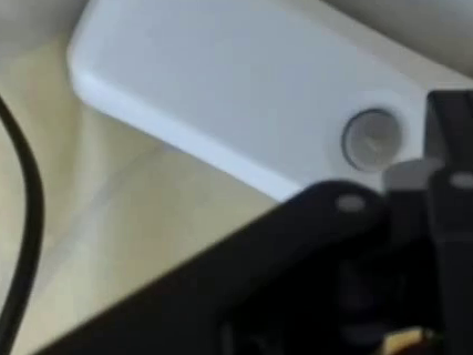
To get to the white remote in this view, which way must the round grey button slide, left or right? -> left
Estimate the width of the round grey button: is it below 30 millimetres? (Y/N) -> Y
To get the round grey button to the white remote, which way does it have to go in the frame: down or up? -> up
